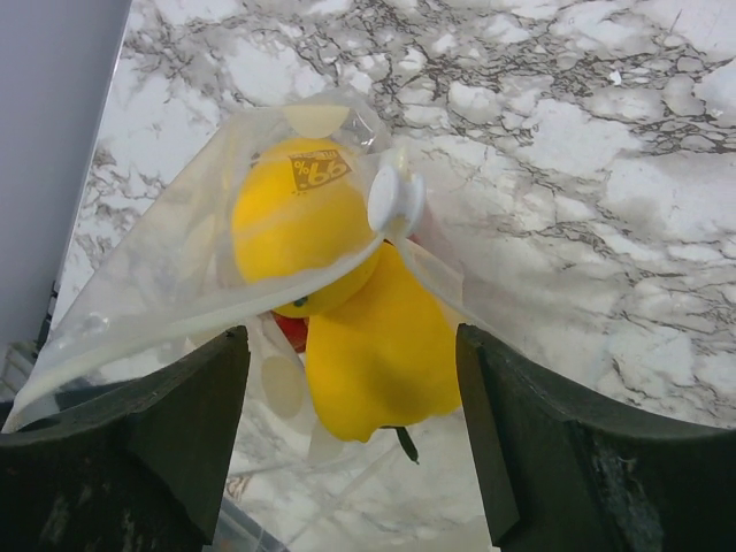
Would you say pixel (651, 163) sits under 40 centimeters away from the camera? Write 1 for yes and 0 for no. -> 1
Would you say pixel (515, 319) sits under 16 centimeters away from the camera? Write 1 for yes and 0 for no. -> 0
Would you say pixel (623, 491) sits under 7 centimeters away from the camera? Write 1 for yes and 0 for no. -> 1
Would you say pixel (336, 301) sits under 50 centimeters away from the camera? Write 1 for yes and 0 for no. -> 1
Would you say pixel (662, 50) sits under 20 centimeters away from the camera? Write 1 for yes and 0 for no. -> 0
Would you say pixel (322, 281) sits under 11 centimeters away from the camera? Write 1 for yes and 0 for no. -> 0
